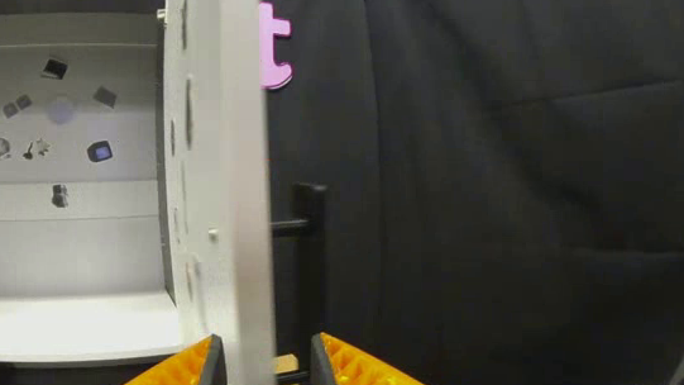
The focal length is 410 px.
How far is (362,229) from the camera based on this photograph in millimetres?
1181

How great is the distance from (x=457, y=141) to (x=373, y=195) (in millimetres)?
309

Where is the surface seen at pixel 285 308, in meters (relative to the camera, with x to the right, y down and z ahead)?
(-0.145, 0.362, 1.081)

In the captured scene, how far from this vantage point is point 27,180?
1.919ft

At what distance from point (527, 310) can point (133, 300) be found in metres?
0.83

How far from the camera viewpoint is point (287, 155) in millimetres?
1076

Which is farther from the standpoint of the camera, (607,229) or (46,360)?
(607,229)

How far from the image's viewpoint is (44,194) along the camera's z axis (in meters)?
0.60

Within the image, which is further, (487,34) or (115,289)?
(487,34)

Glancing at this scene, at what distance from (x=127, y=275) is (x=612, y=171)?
0.98 m

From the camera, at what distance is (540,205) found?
846mm

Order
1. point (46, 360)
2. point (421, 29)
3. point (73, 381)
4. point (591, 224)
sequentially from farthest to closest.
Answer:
1. point (421, 29)
2. point (591, 224)
3. point (73, 381)
4. point (46, 360)

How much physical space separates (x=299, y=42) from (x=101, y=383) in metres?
1.07

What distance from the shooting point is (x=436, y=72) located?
1060mm

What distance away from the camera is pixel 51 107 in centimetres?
60.7

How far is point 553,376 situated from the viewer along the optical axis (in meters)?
0.78

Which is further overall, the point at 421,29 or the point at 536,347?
the point at 421,29

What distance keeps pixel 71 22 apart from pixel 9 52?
0.468 feet

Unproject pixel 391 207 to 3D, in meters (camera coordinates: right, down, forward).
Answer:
(0.145, 0.049, 1.201)

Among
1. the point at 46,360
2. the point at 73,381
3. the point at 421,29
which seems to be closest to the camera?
the point at 46,360

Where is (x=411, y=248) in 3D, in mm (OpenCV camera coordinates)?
(199, 182, 1153)

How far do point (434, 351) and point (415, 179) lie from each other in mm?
558

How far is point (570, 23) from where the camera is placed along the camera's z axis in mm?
731
